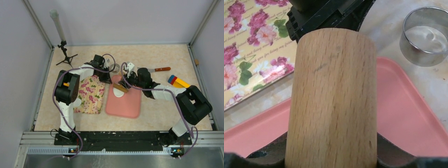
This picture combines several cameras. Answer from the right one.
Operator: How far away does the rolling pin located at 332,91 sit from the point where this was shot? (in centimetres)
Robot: 7.2
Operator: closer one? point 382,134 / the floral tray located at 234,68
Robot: point 382,134
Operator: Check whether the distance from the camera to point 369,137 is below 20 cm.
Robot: Yes.
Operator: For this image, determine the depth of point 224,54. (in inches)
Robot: 12.0
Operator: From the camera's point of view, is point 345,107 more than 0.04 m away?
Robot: Yes.
